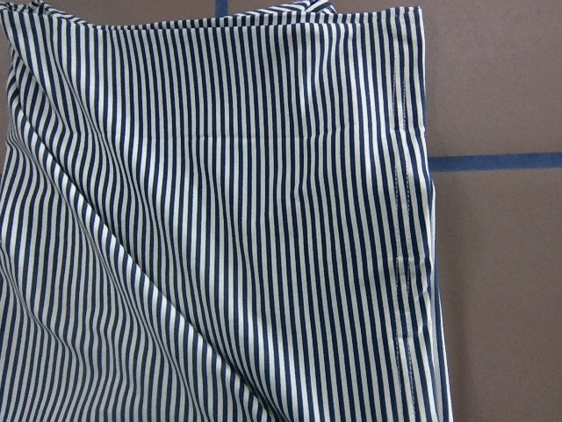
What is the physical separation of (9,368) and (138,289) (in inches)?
4.50

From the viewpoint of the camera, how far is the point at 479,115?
10.41 inches

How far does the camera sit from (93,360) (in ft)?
0.917

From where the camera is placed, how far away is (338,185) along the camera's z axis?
0.264 meters

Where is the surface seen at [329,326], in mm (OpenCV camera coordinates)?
(30, 74, 256)

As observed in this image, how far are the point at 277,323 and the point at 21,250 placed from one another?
19.2cm

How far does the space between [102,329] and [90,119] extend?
0.495 feet

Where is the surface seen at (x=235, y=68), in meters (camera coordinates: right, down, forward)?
(-0.033, -0.101, 0.290)

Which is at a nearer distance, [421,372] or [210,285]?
[421,372]

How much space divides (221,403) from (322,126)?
19.3 centimetres

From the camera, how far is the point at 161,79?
0.299 metres

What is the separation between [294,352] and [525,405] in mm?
139

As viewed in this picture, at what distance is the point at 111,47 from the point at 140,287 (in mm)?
179

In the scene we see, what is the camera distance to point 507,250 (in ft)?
0.822

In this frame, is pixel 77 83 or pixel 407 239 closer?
pixel 407 239

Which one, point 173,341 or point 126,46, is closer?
point 173,341

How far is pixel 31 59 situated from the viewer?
0.303 meters

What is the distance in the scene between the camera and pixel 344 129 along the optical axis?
269 millimetres

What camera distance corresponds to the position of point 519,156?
10.10 inches

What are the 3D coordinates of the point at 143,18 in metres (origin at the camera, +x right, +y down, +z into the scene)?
(-0.107, -0.148, 0.313)

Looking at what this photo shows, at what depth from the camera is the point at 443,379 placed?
243mm
